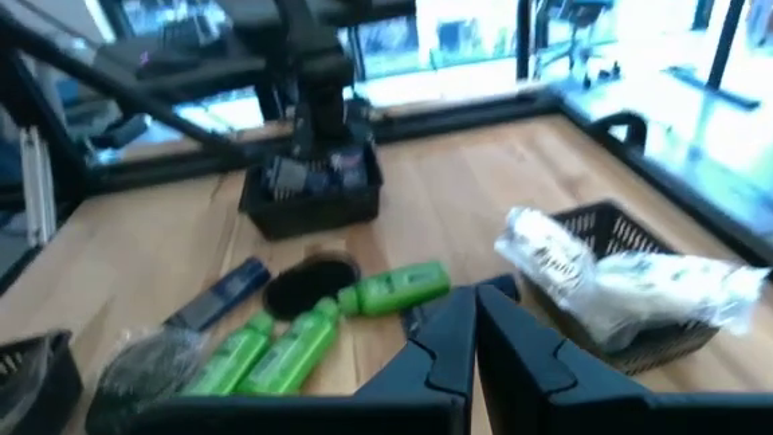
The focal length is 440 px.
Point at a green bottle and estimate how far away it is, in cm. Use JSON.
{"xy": [416, 283], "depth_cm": 38.2}
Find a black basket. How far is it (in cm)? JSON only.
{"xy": [597, 223], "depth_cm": 40.7}
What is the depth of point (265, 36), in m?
0.91
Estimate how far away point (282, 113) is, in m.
1.00
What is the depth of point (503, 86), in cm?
79.6
